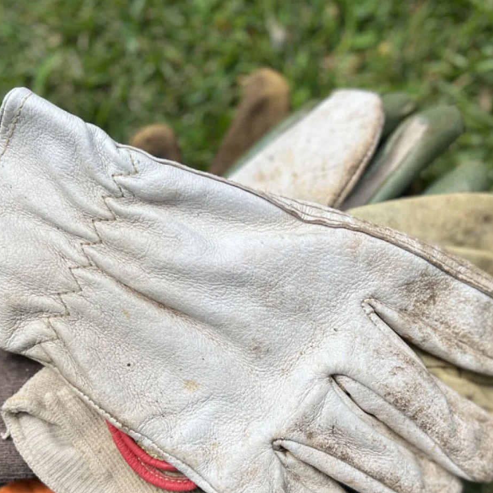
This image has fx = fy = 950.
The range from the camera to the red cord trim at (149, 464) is 398mm.
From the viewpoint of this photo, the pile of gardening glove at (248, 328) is 390mm away.
